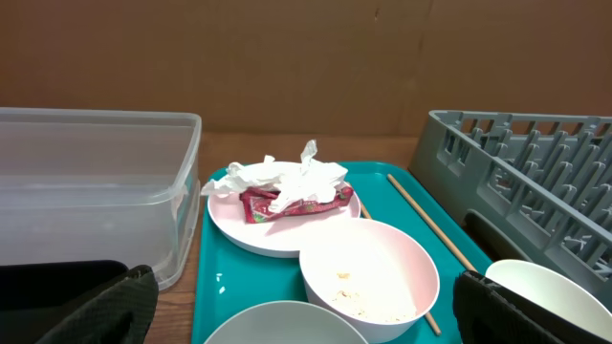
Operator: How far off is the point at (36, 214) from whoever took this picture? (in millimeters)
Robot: 225
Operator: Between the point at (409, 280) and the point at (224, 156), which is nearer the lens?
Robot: point at (409, 280)
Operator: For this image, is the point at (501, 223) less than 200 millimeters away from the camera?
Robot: no
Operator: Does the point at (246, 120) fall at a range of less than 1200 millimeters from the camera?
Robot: yes
